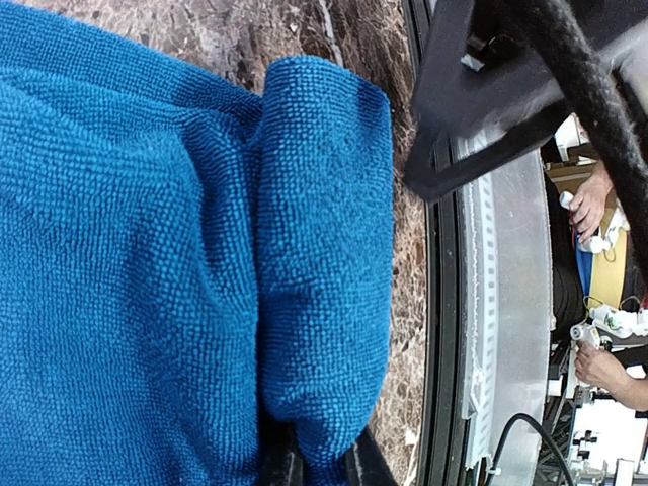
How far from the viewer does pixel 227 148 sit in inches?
2.98

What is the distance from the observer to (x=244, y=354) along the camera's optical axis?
0.070m

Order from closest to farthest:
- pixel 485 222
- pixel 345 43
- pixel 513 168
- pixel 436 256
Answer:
pixel 345 43 < pixel 436 256 < pixel 485 222 < pixel 513 168

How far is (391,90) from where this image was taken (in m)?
0.173

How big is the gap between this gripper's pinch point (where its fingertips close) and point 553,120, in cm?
15.2

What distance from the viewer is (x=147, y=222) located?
0.211ft

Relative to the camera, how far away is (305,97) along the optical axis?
74 millimetres

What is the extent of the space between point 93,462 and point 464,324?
0.701ft

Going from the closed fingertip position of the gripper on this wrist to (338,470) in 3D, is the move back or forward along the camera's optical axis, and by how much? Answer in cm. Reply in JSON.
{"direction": "back", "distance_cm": 2.7}

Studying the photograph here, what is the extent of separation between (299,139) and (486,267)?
22.0 centimetres

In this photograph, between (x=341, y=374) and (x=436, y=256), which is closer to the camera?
(x=341, y=374)

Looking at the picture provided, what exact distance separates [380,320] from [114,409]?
66mm

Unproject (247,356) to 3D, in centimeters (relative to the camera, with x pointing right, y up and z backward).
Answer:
(-1.4, -2.4, -7.0)

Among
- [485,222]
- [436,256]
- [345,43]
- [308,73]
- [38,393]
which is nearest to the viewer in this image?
[38,393]

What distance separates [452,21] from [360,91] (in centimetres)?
3.1

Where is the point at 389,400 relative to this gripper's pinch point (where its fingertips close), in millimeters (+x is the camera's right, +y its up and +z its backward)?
(32, -19, -56)

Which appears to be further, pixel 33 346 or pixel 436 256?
pixel 436 256

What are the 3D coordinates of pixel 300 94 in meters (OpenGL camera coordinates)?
(-0.003, 0.034, -0.074)

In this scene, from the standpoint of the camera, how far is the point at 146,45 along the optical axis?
0.081 m

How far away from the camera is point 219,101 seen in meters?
0.092

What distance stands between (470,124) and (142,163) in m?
0.072

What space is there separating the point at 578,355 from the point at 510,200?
57.0 centimetres

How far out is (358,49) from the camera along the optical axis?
156 millimetres

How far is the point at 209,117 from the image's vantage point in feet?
0.266

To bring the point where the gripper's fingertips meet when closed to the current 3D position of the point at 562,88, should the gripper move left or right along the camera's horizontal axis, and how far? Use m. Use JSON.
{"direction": "right", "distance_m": 0.057}

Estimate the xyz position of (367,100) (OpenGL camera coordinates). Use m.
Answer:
(0.013, 0.037, -0.085)

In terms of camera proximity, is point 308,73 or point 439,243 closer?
point 308,73
